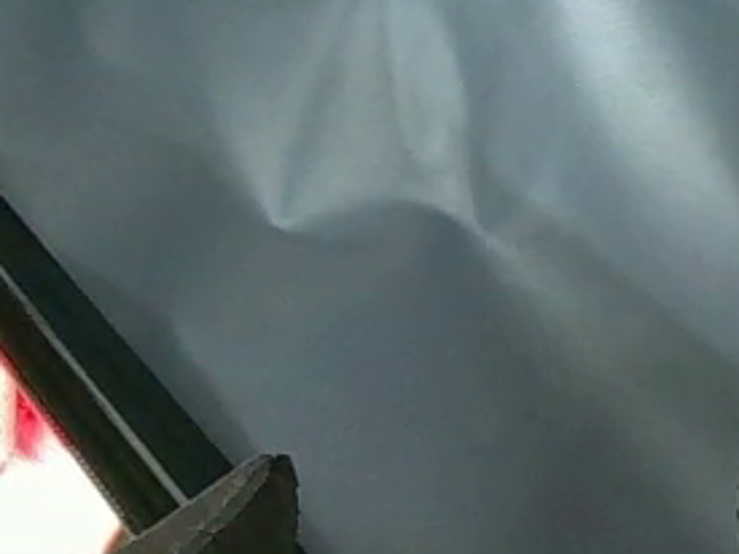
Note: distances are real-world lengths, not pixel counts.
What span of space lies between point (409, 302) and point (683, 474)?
7.4 centimetres

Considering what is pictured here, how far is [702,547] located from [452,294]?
84mm

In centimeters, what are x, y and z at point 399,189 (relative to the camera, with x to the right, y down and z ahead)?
(0.8, -2.2, 27.6)

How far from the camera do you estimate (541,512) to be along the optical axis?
8.08 inches

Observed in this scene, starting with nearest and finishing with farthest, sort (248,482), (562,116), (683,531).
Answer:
(248,482) → (683,531) → (562,116)

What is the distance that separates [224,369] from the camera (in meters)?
0.22

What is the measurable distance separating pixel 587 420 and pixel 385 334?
4.9 centimetres

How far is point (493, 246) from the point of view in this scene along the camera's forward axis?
262 millimetres

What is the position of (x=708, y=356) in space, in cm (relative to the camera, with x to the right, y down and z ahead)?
(7.5, 1.7, 22.5)

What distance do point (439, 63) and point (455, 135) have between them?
19mm

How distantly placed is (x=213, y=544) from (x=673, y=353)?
143 mm

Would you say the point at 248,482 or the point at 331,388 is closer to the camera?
the point at 248,482

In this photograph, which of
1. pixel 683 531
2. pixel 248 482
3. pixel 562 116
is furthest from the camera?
pixel 562 116

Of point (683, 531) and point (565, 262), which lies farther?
point (565, 262)

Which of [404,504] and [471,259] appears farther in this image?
[471,259]

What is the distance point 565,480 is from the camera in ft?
0.69

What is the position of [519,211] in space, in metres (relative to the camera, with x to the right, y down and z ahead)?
(0.038, -0.016, 0.262)

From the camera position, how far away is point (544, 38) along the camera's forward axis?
0.25m

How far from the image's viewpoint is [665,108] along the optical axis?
9.09 inches

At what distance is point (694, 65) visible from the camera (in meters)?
0.22

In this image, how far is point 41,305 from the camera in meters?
0.23

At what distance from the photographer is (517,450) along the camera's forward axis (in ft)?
0.71

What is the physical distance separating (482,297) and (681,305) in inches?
1.84
